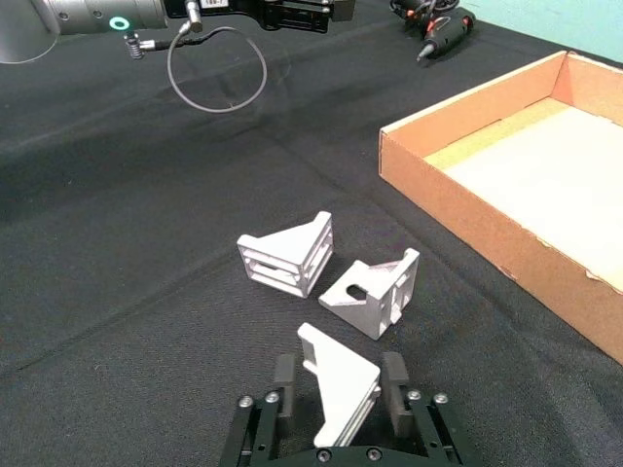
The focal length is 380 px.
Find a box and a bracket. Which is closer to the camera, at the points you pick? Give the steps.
Box: at (513, 162), depth ≈ 29.3 cm
Bracket: at (387, 282), depth ≈ 17.6 cm
Compare the depths: 17.6 < 29.3
Closer to the camera: bracket
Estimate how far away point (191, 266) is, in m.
0.248
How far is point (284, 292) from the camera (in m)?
0.228
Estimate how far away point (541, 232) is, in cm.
24.4
